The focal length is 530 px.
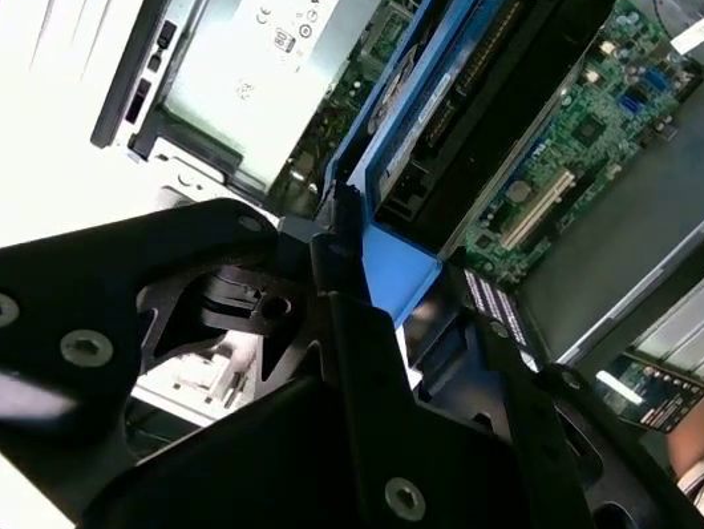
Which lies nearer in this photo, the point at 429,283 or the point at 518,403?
the point at 518,403

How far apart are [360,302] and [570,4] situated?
95 millimetres

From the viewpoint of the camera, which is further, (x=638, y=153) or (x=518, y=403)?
(x=638, y=153)

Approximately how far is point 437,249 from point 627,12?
0.362 m

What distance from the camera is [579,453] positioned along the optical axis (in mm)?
106

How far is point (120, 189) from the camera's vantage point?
1.632ft

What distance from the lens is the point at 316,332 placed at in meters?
0.093

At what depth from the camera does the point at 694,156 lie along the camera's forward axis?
0.378 meters

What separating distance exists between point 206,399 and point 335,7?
1.565ft

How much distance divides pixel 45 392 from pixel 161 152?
265mm

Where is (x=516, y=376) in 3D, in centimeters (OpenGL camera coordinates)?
(3.5, -2.4, -11.0)

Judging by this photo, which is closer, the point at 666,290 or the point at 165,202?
the point at 666,290

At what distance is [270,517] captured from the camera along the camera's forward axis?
61mm

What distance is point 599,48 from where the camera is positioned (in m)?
0.408

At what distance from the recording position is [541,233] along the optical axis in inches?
19.14

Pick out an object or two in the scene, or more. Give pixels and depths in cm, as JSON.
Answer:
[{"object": "disk", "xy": [468, 85], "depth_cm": 14.2}]

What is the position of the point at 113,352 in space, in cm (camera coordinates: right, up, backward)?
(-3.1, -1.2, -6.8)

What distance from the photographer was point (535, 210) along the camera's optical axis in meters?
0.469
